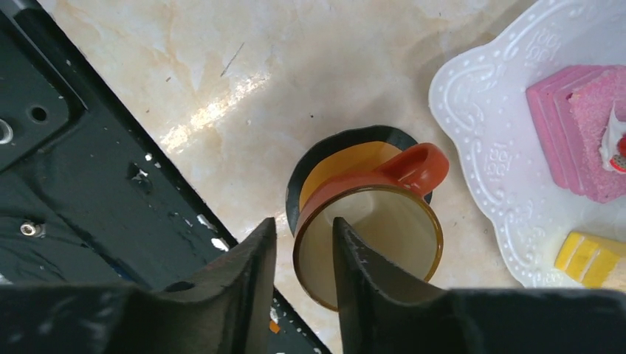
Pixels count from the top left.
Prompt: Pick the farther one: pixel (125, 122) or pixel (480, 267).
[A] pixel (125, 122)
[B] pixel (480, 267)
Response: B

Prompt: Pixel (418, 167) and pixel (238, 73): which of them is farther from the lens?
[A] pixel (418, 167)
[B] pixel (238, 73)
Response: B

Prompt: How far from the camera would you say pixel (523, 78) is?
[A] 352 mm
[B] 166 mm
[C] 749 mm
Response: B

Prompt: does pixel (449, 82) exceed 370 mm in distance from the camera
[A] No
[B] Yes
Response: A

